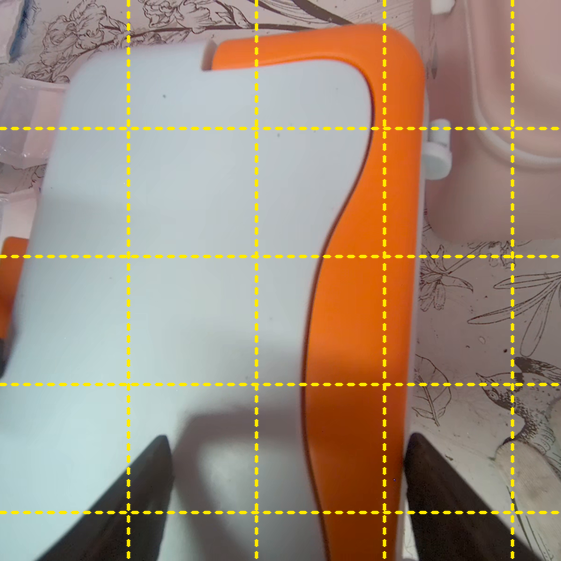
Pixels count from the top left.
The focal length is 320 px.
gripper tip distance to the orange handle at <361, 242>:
6.4cm
